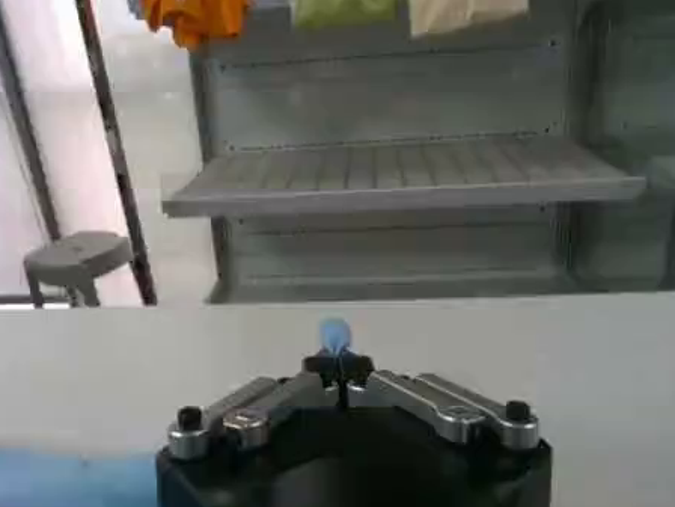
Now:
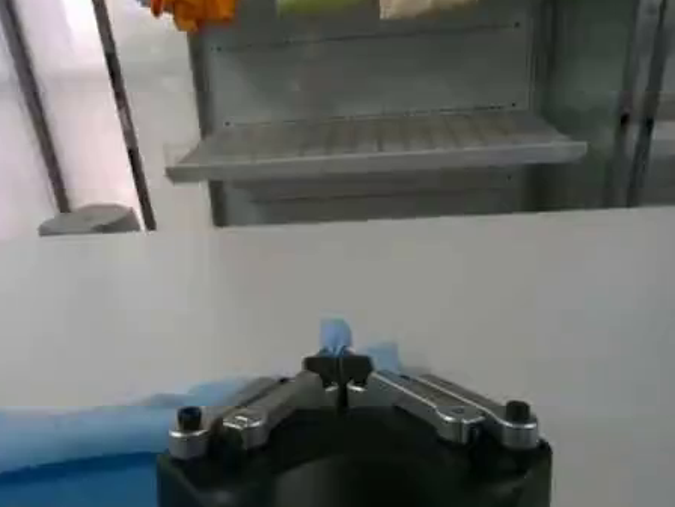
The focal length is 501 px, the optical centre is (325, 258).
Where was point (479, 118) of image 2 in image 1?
[512, 146]
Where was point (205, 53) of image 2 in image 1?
[208, 72]
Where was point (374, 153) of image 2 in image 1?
[400, 187]
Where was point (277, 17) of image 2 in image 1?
[292, 32]
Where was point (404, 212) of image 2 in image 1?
[425, 246]
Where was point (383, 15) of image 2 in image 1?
[415, 32]
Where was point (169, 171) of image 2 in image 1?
[165, 205]
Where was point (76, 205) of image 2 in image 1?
[66, 233]
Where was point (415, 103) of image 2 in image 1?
[439, 128]
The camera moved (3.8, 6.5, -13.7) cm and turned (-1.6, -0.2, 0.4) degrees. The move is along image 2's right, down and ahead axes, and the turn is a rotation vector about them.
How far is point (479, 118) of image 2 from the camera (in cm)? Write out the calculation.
Same point in image 1: (512, 146)
Lens distortion: small
Without the rotation = (512, 146) rotated by (1.6, 0.2, -0.4) degrees = (514, 130)
Shift in x = 514 − 479 = 35 px
Pixels from centre = 514 − 325 = 189 px
Depth = (focal length × move right − pixels from centre × move ahead) / shift = (501 × 3.8 − 189 × (-13.7)) / 35 = (1903.8 − (-2589.3)) / 35 = 4493.1 / 35 = 128.4 cm
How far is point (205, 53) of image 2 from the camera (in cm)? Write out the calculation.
Same point in image 1: (208, 72)
Lens distortion: small
Without the rotation = (208, 72) rotated by (1.6, 0.2, -0.4) degrees = (207, 57)
Shift in y = 57 − 53 = 4 px, too small to triangulate
Estimated depth ≈ 135.7 cm
